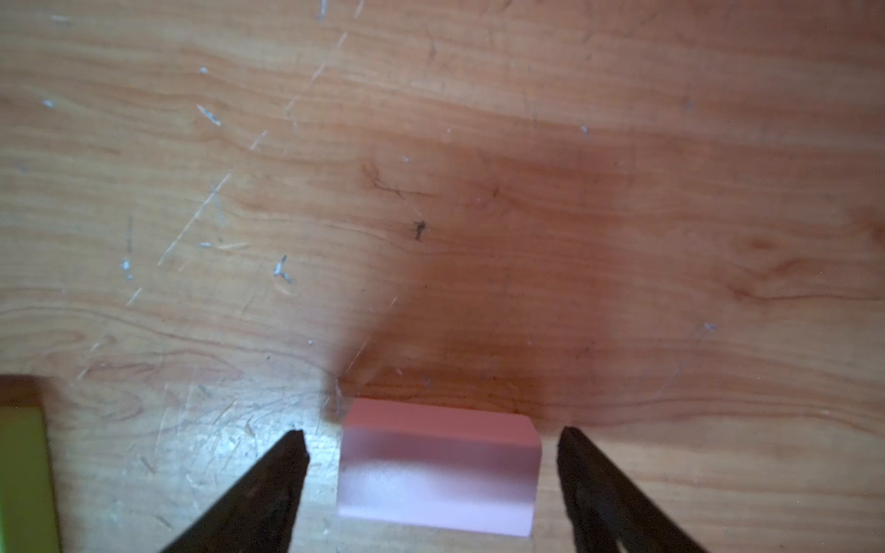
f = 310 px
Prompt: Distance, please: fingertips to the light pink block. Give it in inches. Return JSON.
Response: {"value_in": 0.4}

